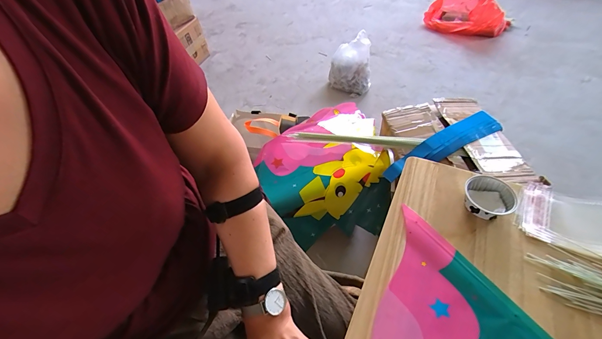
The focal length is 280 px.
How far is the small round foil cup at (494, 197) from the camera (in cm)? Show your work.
Endpoints: (464, 201), (518, 201)
Real size: about 9.8 cm
Size in the image = 518 - 464 = 54 px
Distance = focal length * real size / size in the image = 280 * 9.8 / 54 = 50.8 cm
